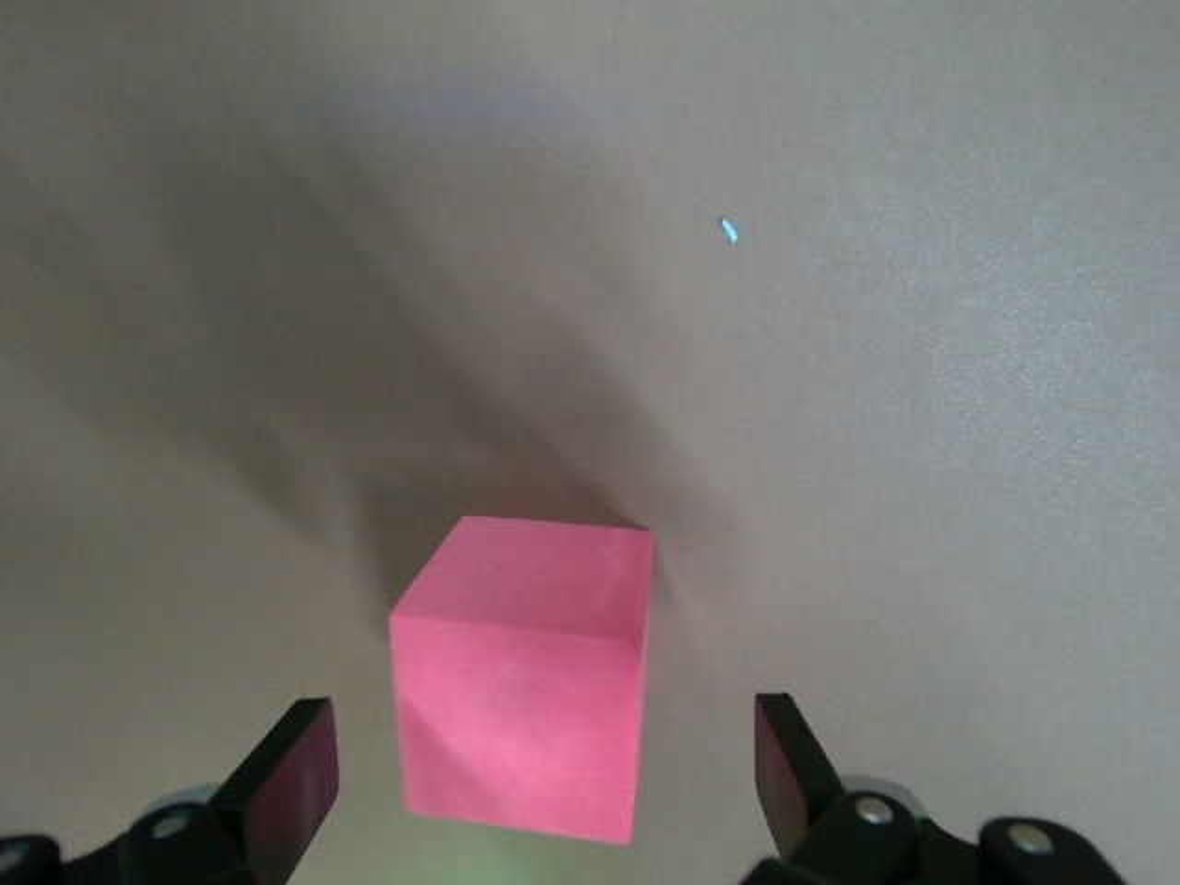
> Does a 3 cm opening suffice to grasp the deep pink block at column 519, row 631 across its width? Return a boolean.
False
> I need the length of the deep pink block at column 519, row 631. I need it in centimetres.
7.9 cm, roughly.
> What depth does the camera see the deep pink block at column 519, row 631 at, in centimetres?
Close to 15.3 cm.
